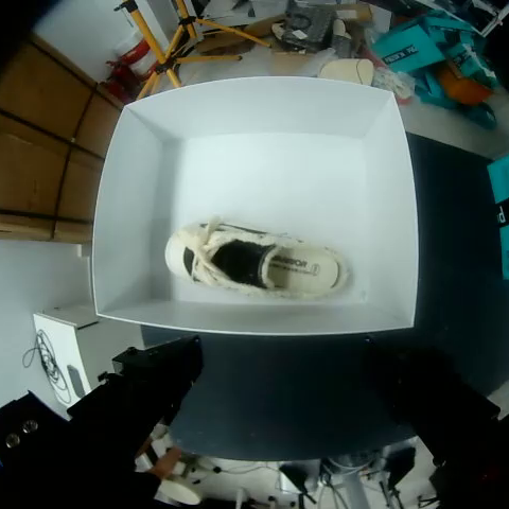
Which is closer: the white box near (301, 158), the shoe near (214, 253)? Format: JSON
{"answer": "shoe"}

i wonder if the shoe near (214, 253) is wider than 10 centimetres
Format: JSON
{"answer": false}

